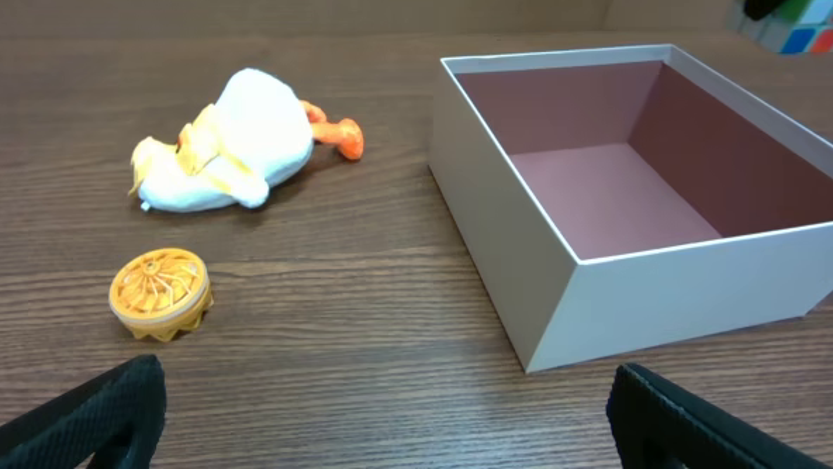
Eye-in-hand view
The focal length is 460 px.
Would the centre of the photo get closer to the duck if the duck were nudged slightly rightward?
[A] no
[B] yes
B
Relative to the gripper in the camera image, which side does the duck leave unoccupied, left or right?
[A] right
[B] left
A
